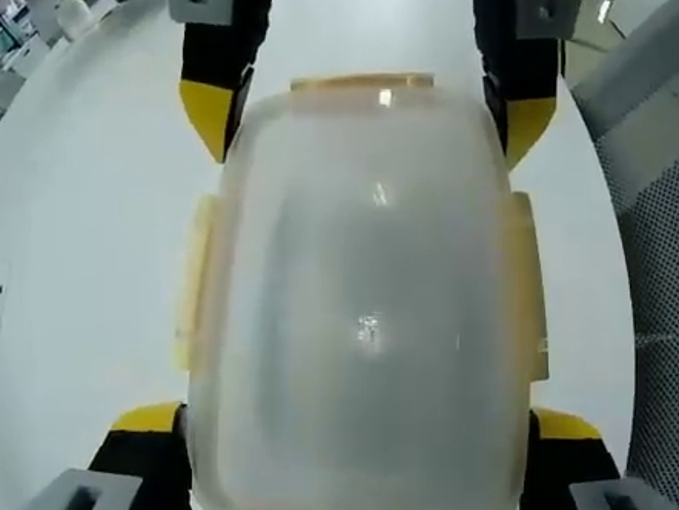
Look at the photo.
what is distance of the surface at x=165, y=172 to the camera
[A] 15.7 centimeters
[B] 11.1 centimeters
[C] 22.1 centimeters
[C]

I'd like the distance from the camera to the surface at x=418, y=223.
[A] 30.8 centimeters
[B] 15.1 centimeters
[B]

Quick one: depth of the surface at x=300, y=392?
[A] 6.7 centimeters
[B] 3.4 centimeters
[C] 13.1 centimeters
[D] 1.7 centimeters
[C]

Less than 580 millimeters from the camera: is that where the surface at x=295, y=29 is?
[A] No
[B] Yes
[B]

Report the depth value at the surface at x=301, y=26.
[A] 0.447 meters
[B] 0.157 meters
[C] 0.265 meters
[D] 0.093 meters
[C]

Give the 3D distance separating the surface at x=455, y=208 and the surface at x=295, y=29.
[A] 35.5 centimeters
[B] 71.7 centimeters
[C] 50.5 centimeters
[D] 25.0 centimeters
[D]

